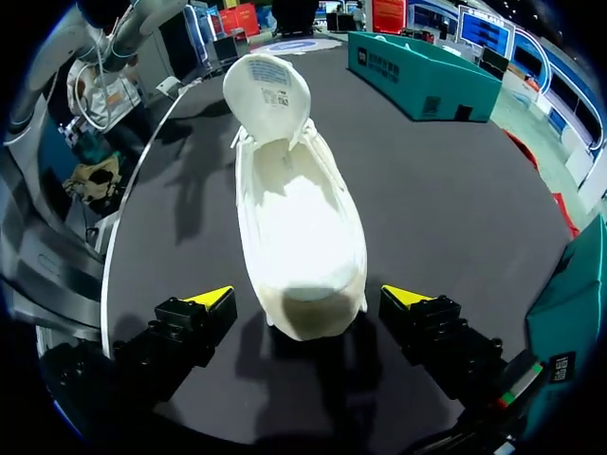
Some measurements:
Q1. What's the camera depth reading for the spot at (x=200, y=282)?
(A) 374 mm (B) 200 mm
A1. B

Q2. The spot at (x=415, y=209) and the spot at (x=239, y=378): which one is nearer to the camera?
(A) the spot at (x=415, y=209) (B) the spot at (x=239, y=378)
A2. B

Q3. In this picture, how far from the camera is the spot at (x=404, y=277)?
(A) 184 mm (B) 394 mm
A3. A

Q4. Which of these two is further from the camera: the spot at (x=162, y=125), the spot at (x=159, y=163)?
(A) the spot at (x=159, y=163) (B) the spot at (x=162, y=125)
A4. B

